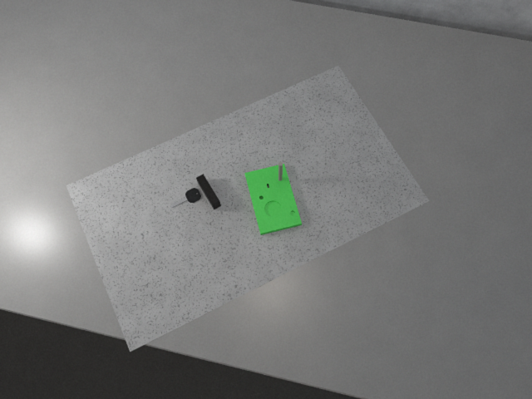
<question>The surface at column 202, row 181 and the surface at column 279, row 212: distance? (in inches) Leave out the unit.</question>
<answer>6.2</answer>
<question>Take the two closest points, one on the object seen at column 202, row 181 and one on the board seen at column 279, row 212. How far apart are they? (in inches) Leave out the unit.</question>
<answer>2.3</answer>
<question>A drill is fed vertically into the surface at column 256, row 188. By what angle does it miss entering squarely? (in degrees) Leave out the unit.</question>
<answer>0</answer>
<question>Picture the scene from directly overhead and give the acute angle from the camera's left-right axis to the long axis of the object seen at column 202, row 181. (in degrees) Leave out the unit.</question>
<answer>59</answer>
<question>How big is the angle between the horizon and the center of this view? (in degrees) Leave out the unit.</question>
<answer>69</answer>
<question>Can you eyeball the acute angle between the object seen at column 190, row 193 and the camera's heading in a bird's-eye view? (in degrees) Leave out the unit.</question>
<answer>65</answer>
